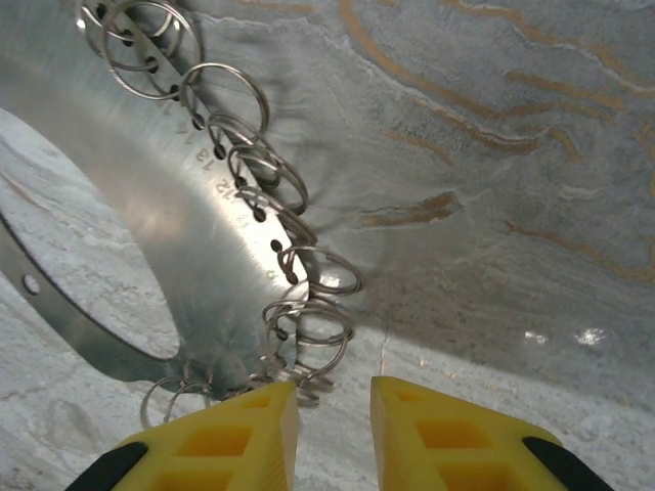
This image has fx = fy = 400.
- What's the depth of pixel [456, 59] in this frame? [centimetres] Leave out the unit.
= 8.4
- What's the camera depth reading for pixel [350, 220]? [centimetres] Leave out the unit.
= 10.3
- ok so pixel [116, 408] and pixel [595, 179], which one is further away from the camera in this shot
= pixel [116, 408]
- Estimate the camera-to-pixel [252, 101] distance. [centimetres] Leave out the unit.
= 10.2
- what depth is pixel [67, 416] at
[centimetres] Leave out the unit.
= 17.7
